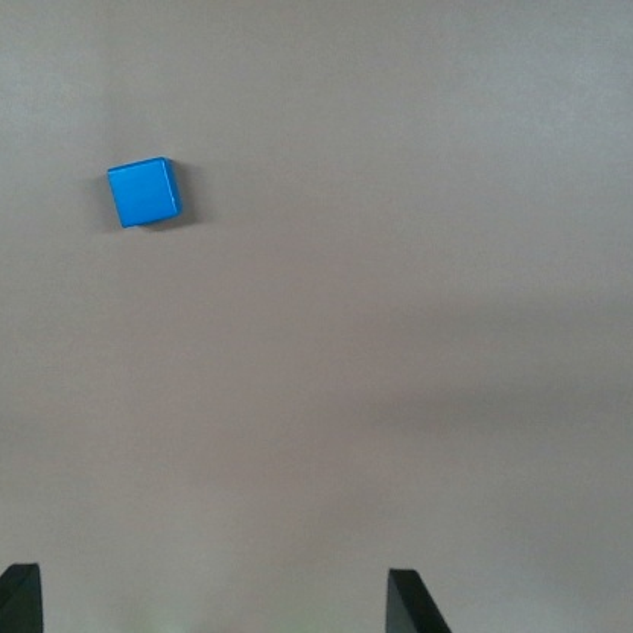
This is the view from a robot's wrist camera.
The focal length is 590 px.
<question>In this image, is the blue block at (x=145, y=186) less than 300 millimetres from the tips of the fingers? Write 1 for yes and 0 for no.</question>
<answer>0</answer>
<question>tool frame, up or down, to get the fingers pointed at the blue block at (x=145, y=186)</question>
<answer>up</answer>
